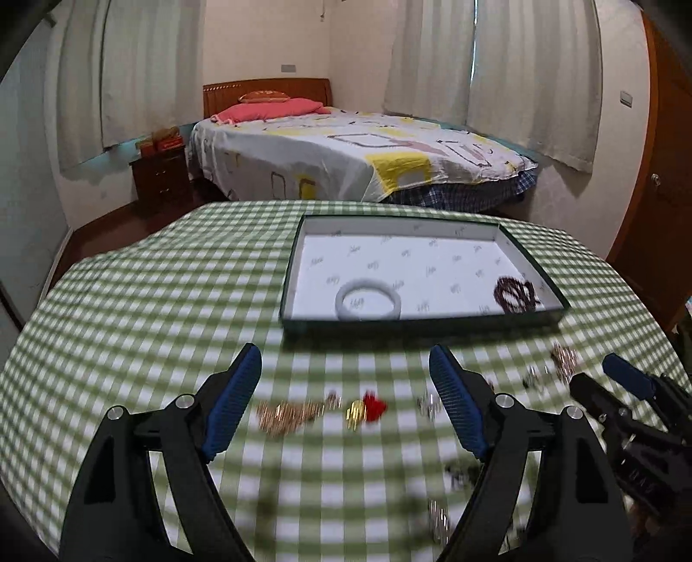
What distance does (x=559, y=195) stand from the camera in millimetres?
1243

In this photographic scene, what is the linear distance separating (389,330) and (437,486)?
14.2 cm

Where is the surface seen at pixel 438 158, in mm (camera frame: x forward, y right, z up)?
(677, 264, 348)

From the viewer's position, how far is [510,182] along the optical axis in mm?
1133

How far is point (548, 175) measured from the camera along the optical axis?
124.8 centimetres

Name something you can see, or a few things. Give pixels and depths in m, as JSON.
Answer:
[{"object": "tray", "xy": [437, 322], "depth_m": 0.229}]

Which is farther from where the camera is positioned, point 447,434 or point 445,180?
point 445,180

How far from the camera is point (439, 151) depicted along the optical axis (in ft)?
2.562

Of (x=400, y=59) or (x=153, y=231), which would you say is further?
(x=400, y=59)

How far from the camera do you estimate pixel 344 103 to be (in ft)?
7.660

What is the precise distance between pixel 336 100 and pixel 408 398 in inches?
117.46

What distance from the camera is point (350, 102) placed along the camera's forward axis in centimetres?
228.0

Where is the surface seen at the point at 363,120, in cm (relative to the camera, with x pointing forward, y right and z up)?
(140.8, 10.3, 95.7)

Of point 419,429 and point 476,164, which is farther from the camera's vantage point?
point 476,164

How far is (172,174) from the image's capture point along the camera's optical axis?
5.264ft

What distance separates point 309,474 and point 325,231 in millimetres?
324

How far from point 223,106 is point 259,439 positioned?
8.287ft

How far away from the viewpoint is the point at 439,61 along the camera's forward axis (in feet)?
4.437
